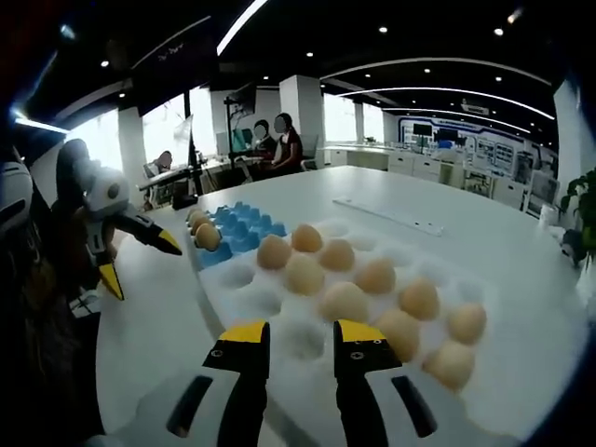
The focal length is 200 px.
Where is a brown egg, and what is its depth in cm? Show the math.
Position in the image: (307, 241)
Edge pixels: (291, 238), (320, 238)
Apparent span = 320 - 291 = 29 px
Real span ~ 3.7 cm
Distance from the camera = focal length * real span / apparent span = 200 * 3.7 / 29 = 25.5 cm
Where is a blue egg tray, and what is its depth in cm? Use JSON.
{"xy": [243, 225], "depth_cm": 32.0}
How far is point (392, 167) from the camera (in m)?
2.463
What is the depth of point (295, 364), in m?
0.112
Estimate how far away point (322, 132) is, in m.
4.257
